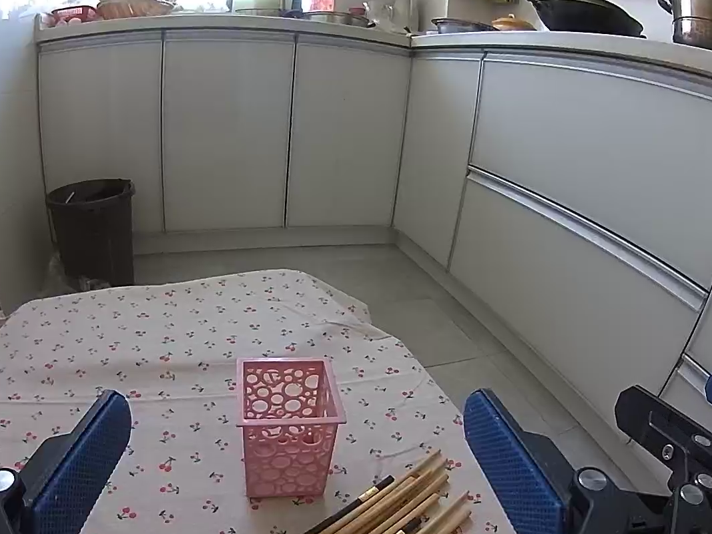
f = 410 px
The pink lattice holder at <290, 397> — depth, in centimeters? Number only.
34.9
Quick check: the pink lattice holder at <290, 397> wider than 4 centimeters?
Yes
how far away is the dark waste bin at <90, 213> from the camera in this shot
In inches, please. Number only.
36.5
